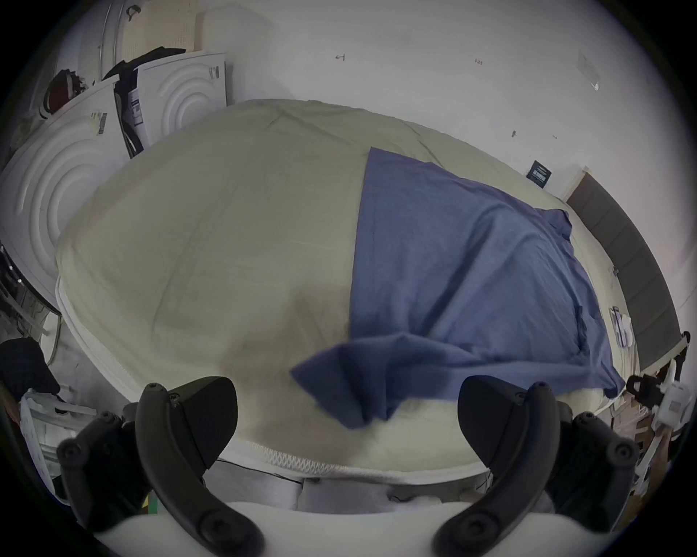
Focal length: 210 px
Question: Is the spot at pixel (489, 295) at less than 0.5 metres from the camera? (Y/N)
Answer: Y.

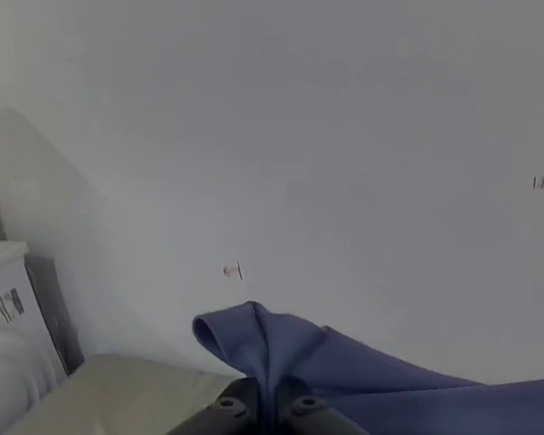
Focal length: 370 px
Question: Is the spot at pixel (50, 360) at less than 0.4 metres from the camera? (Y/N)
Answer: N.

